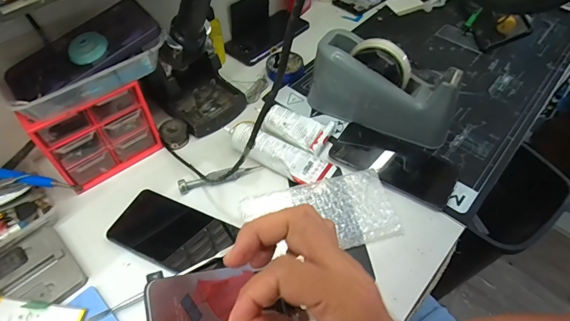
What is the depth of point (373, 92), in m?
0.46
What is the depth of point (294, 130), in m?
0.49
